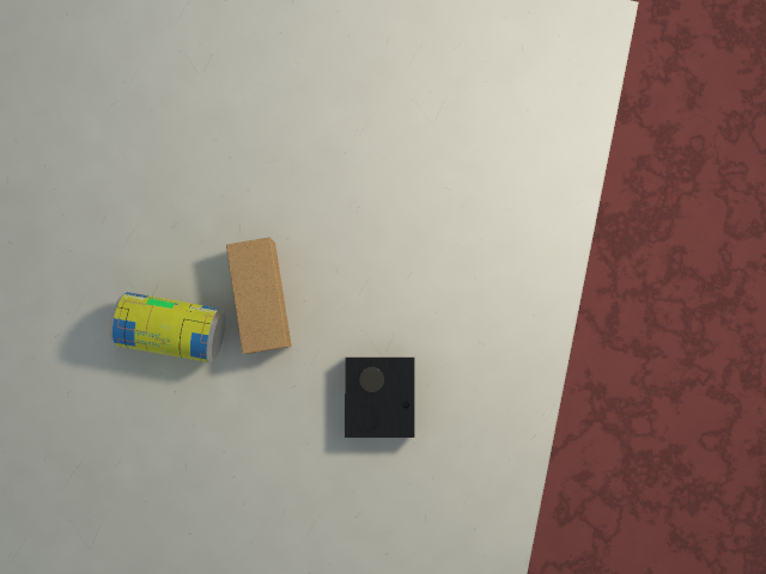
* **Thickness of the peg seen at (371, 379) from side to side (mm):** 29
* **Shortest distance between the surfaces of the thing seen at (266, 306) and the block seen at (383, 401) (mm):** 69
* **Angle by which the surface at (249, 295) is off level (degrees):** 0
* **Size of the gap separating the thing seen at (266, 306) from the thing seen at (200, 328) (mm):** 18
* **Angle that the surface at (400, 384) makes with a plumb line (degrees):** 90
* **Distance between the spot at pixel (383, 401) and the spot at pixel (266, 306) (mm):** 180
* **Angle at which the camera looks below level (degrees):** 86
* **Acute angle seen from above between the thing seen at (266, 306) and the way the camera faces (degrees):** 11
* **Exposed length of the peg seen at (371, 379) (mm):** 15
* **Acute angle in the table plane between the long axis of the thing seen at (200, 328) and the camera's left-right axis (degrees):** 10
